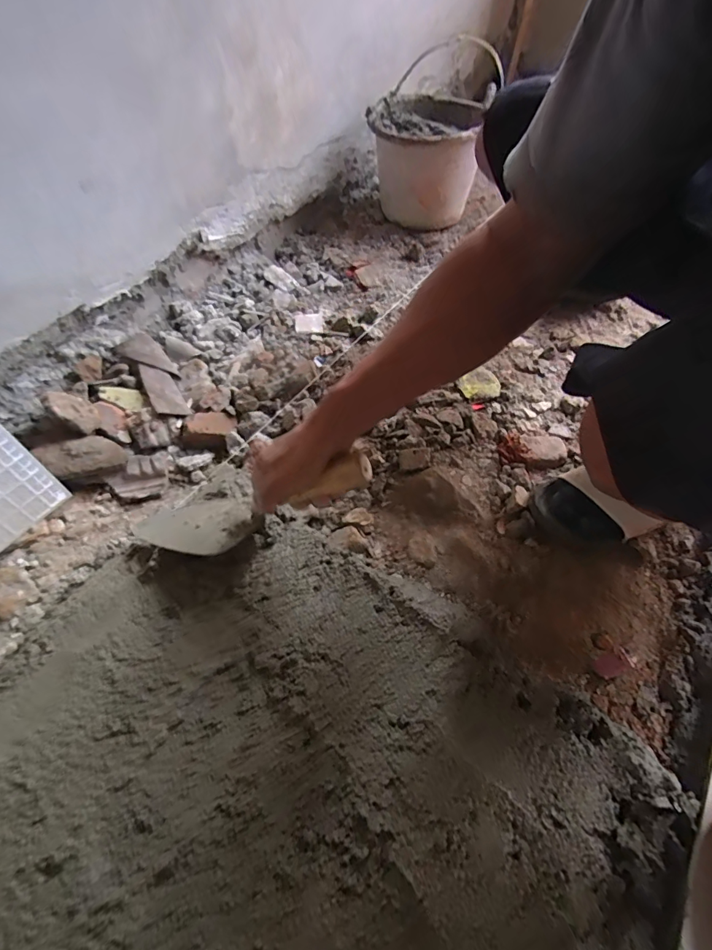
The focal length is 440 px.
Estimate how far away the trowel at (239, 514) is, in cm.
47.8
